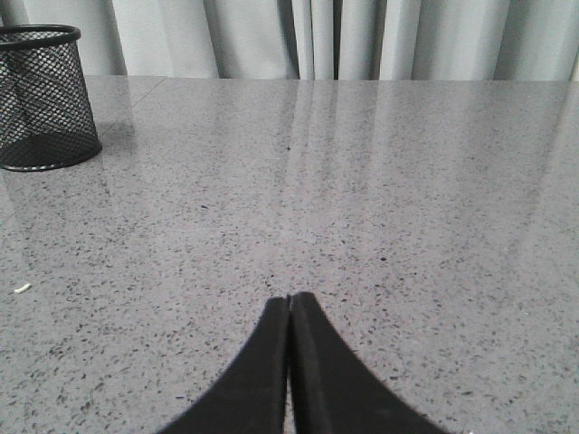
1. How far from the camera would you say the spot at (538, 230) is? Use m.
That's 0.281m.
2. Tell me the distance between the camera and the spot at (389, 305). Use m.
Roughly 0.220m from the viewpoint.
3. Estimate the camera's range to the spot at (275, 384). Use m.
Estimated at 0.073m.
4. Tell me how far into the scene the spot at (404, 258) sits, measured from the camera. Use m.
Roughly 0.255m.
